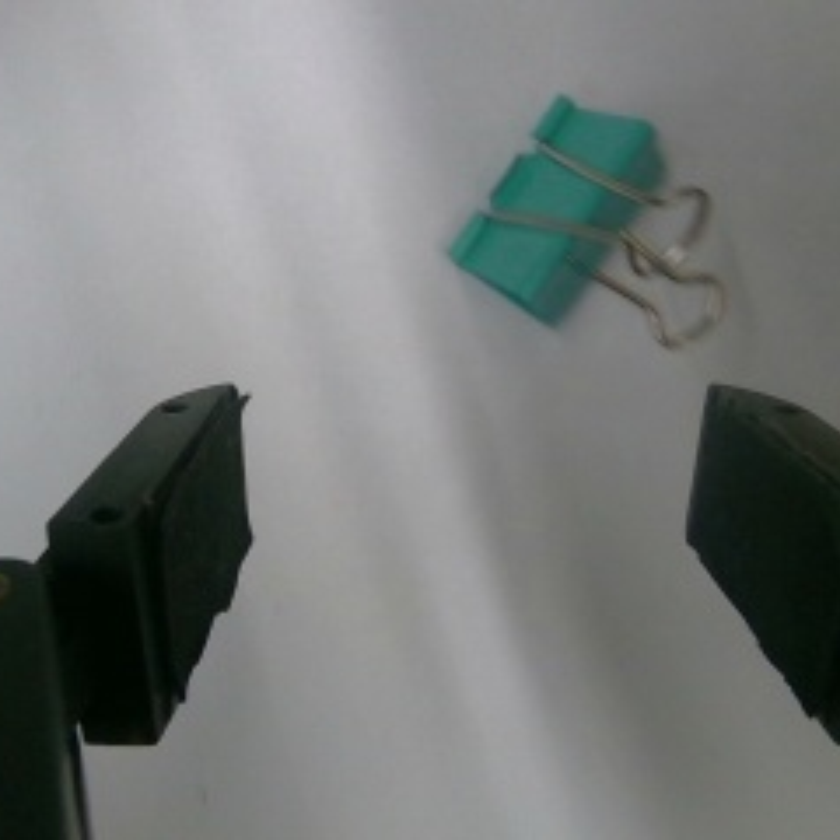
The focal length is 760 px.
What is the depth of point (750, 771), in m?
0.176
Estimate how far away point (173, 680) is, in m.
0.077
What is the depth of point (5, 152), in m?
0.183
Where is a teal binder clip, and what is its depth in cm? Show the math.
Pixel: (575, 187)
Opposite edges: (513, 167), (722, 307)
Span in the image = sqrt((722 - 513)^2 + (307 - 167)^2) = 252 px
Actual span: about 5.6 cm
Distance from the camera = focal length * actual span / span in the image = 760 * 5.6 / 252 = 16.9 cm
